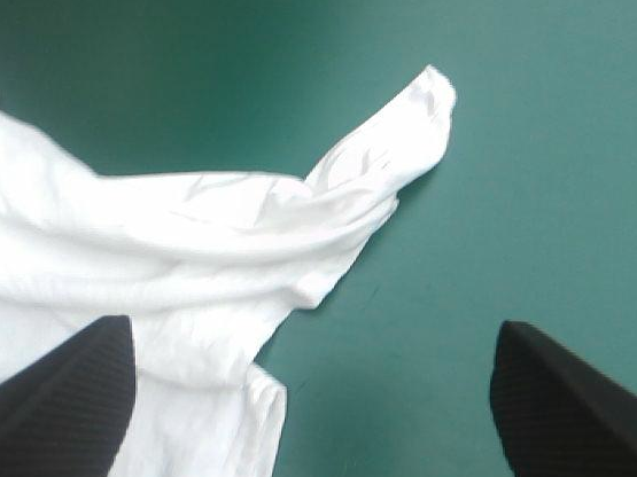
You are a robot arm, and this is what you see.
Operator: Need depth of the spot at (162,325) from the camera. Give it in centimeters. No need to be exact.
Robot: 40
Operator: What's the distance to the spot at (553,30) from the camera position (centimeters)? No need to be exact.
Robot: 45
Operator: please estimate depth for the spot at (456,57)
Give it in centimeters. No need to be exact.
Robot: 45
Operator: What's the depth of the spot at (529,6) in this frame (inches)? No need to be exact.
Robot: 18
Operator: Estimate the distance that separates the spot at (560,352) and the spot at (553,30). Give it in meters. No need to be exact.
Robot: 0.42
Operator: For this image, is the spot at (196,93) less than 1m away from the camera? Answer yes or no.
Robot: yes
